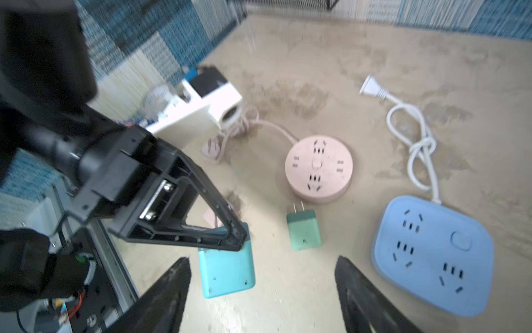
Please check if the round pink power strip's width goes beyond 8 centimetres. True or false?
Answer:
True
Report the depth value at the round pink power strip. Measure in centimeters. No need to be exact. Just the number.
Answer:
28
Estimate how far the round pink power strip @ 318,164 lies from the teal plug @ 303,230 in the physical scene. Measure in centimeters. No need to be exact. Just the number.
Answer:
9
